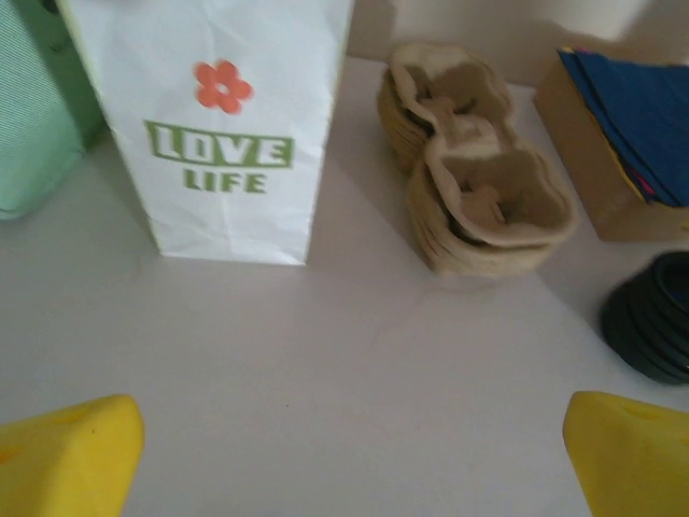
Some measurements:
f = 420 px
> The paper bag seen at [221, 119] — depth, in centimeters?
20.4 centimeters
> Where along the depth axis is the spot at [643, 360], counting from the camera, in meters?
0.305 meters
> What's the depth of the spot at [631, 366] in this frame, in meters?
0.337 meters
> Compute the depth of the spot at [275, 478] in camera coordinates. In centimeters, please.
25.5 centimeters
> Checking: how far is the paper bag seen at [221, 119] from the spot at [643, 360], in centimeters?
32.7 centimeters
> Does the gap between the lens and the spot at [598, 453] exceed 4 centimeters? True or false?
True
